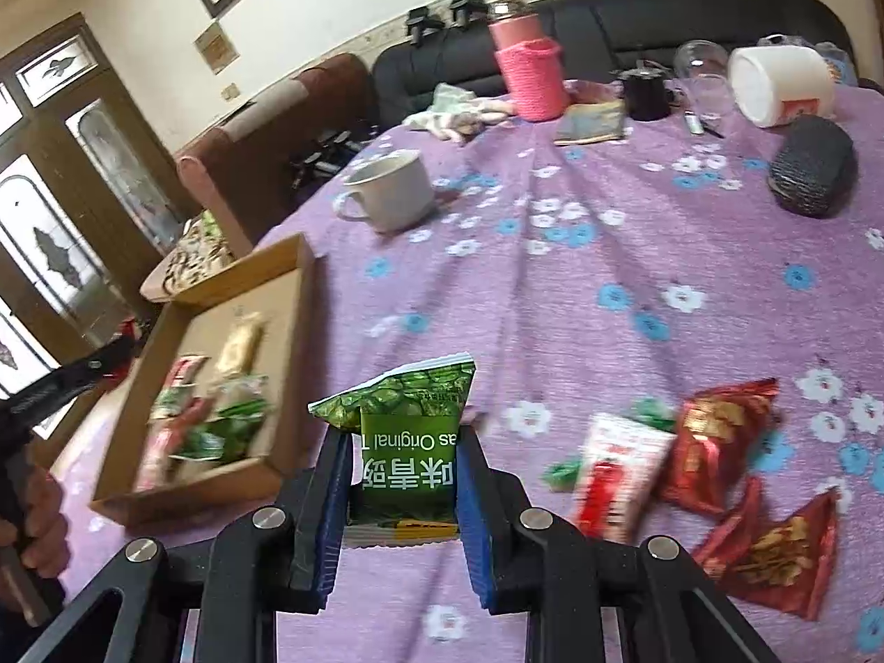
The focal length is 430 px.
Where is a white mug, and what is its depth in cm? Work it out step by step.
Location: (393, 188)
Edges: (336, 213), (428, 179)
Apparent size = √((428 - 336)² + (213 - 179)²) = 98 px
Real size ≈ 9.9 cm
Depth = focal length × real size / apparent size = 430 × 9.9 / 98 = 43.4 cm
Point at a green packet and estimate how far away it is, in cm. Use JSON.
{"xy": [404, 414], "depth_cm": 11.3}
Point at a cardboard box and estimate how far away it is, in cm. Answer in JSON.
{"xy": [272, 282], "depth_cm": 48.7}
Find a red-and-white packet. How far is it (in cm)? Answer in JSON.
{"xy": [625, 455], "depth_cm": 15.5}
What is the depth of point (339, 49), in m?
1.785
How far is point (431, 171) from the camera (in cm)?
53.1
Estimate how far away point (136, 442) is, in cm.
35.4
